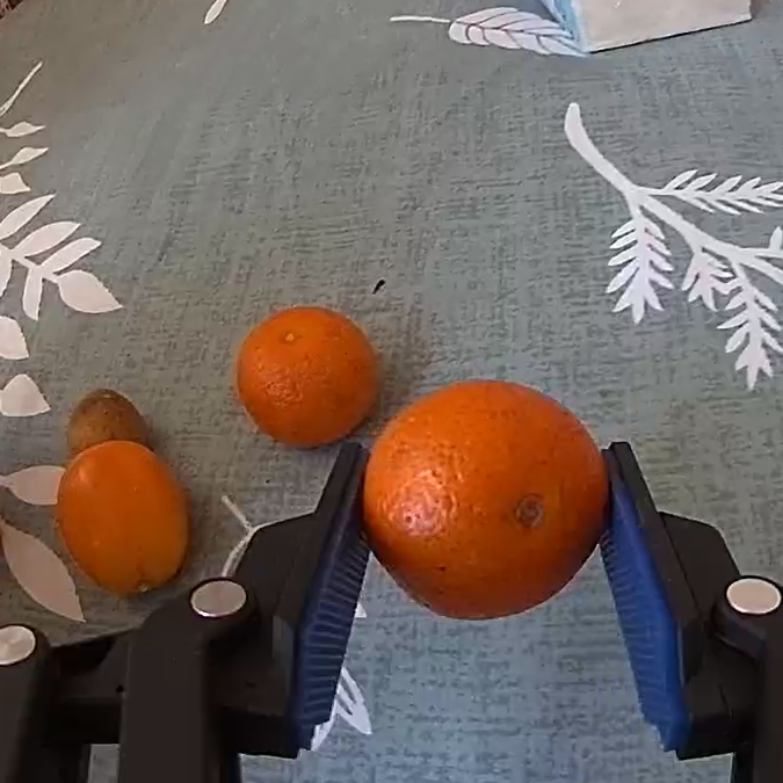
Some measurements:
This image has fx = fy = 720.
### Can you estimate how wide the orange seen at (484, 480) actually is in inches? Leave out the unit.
1.4

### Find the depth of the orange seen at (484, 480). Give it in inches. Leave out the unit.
3.9

